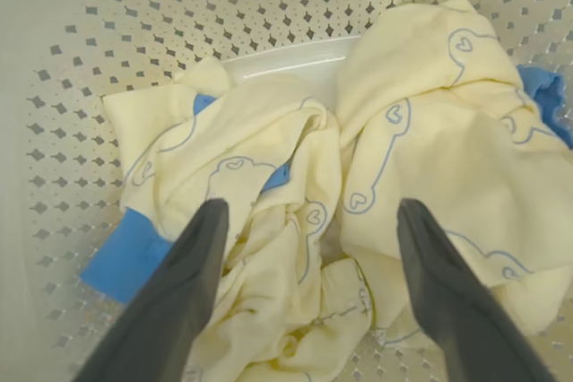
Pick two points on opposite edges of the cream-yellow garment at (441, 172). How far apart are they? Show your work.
Physical span: about 16.3 cm
Edge pixels: (355, 47), (547, 325)
Span in the image = sqrt((547 - 355)^2 + (325 - 47)^2) = 338 px
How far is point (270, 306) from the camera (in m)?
0.21
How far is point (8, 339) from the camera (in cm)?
16.4
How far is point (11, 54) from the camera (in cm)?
17.7
